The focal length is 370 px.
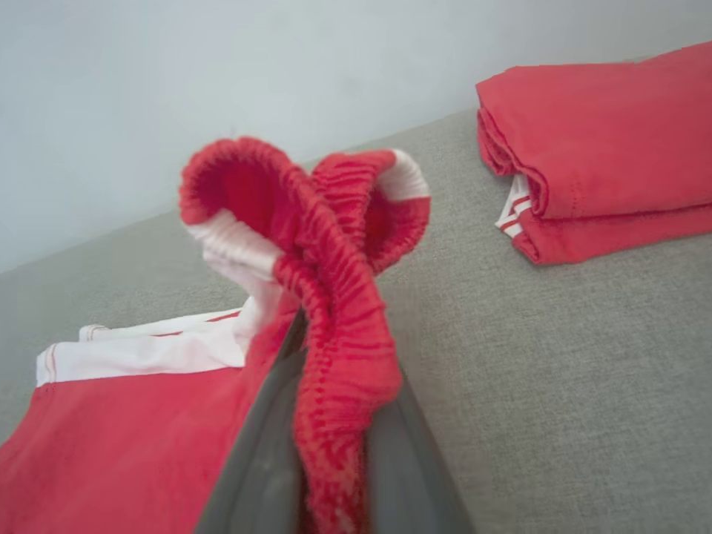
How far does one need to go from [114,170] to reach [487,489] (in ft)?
2.092

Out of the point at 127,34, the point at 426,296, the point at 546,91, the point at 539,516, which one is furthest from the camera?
the point at 127,34

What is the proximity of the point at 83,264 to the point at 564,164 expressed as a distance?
437 mm

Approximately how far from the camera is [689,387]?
146mm

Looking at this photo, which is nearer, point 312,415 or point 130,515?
point 312,415

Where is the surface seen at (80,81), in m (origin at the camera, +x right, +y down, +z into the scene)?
(-0.356, -0.240, 0.468)

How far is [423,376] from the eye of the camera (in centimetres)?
18.0

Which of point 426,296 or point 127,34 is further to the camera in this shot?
point 127,34

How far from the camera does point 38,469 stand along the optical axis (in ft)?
0.645

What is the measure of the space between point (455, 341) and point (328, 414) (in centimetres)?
13.6

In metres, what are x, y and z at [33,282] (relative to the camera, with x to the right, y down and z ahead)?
(-0.349, 0.016, 0.377)

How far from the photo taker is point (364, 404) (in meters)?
0.067

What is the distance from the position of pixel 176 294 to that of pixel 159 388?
0.302 ft

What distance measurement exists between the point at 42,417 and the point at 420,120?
1.714 ft

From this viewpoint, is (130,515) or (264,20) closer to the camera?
(130,515)

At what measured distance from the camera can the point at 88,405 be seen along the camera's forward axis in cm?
21.8

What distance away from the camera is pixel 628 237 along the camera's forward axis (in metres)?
0.192

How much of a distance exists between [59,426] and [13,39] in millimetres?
493

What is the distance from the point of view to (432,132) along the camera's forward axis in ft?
1.167

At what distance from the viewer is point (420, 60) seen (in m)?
0.475

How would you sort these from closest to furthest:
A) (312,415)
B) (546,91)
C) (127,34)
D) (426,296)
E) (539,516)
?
(312,415) < (539,516) < (426,296) < (546,91) < (127,34)

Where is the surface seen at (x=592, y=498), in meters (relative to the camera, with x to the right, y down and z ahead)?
(0.092, 0.089, 0.132)

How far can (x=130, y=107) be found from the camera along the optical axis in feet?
1.626
